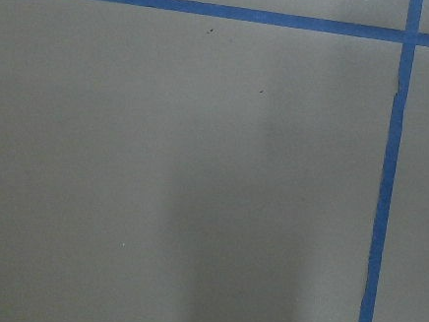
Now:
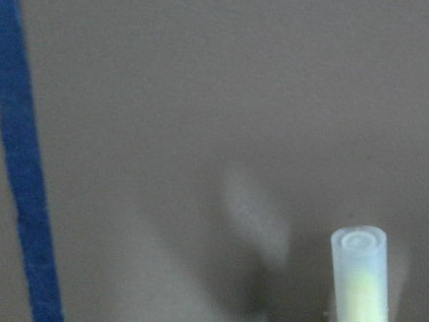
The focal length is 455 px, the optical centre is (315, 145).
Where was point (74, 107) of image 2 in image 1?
[410, 143]
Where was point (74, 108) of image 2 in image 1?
[410, 144]
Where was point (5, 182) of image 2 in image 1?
[377, 169]
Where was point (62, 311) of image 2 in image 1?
[383, 229]
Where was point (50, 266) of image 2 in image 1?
[384, 206]
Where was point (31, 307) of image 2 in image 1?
[371, 225]
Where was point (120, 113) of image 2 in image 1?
[426, 147]
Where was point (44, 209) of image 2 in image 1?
[389, 181]
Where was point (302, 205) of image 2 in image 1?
out of view
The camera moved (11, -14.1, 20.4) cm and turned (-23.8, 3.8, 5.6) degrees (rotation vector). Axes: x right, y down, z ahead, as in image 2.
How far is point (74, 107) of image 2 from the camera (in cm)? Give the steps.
Same point in image 1: (410, 143)
Lens distortion: small
With the camera's turn undone = (410, 143) rotated by (23.8, -3.8, -5.6) degrees = (376, -66)
Disparity in x = 376 − 74 = 302 px
Pixels from centre = 376 − 315 = 61 px
Depth = (focal length × move right − pixels from centre × move ahead) ÷ disparity = (455 × 11 − 61 × 20.4) ÷ 302 = (5005 − 1244.4) ÷ 302 = 3760.6 ÷ 302 = 12.5 cm
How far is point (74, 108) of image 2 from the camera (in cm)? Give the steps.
Same point in image 1: (410, 144)
Lens distortion: small
With the camera's turn undone = (410, 144) rotated by (23.8, -3.8, -5.6) degrees = (376, -64)
Disparity in x = 376 − 74 = 302 px
Pixels from centre = 376 − 315 = 61 px
Depth = (focal length × move right − pixels from centre × move ahead) ÷ disparity = (455 × 11 − 61 × 20.4) ÷ 302 = (5005 − 1244.4) ÷ 302 = 3760.6 ÷ 302 = 12.5 cm
